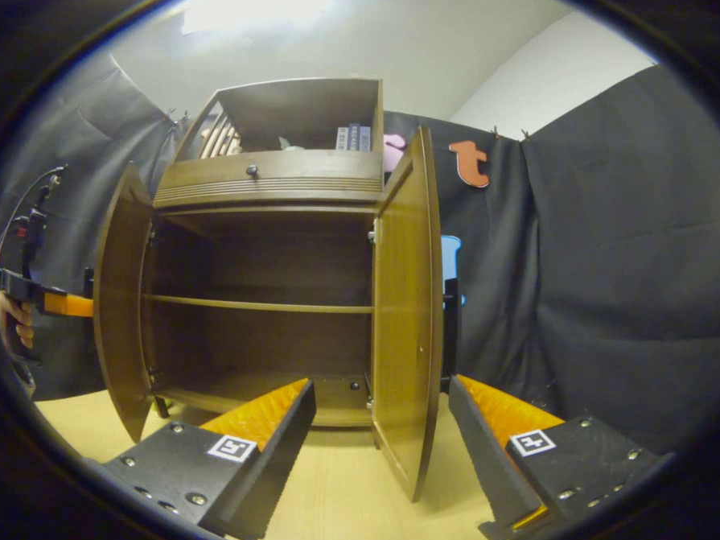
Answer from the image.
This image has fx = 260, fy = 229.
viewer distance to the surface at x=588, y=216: 634 millimetres
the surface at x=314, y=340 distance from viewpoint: 740 millimetres
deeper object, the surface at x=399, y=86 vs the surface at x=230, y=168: The surface at x=399, y=86
